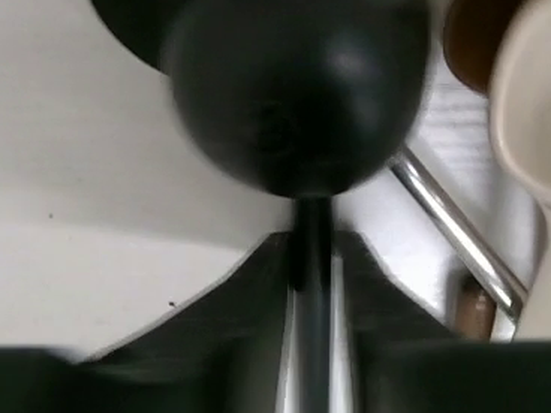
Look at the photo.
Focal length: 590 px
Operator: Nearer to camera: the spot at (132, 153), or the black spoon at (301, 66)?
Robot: The closer one is the black spoon at (301, 66).
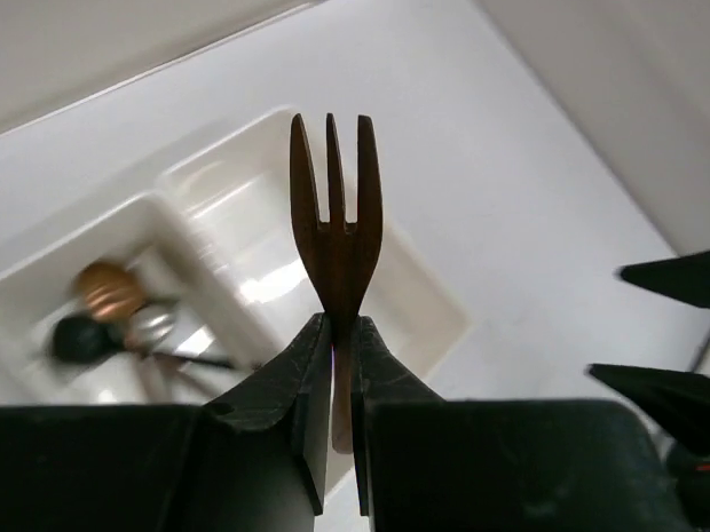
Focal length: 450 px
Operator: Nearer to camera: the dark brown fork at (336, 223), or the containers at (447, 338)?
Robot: The closer one is the dark brown fork.
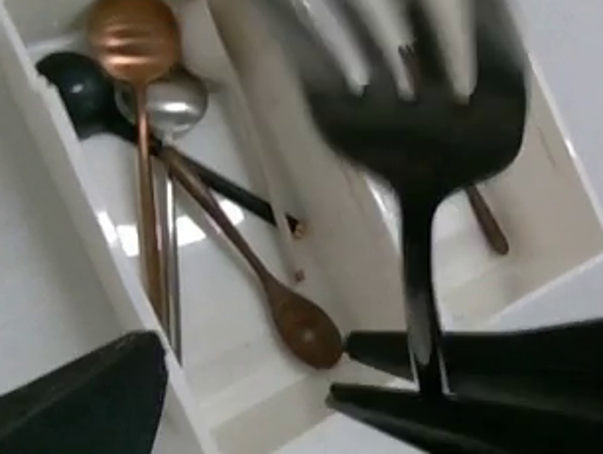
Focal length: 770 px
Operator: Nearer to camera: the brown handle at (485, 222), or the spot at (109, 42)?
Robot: The closer one is the spot at (109, 42).
